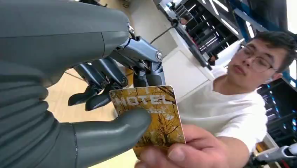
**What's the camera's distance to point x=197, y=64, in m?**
0.70

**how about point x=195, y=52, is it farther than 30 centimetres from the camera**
Yes

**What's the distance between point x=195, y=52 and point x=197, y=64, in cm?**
7

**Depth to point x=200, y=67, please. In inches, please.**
28

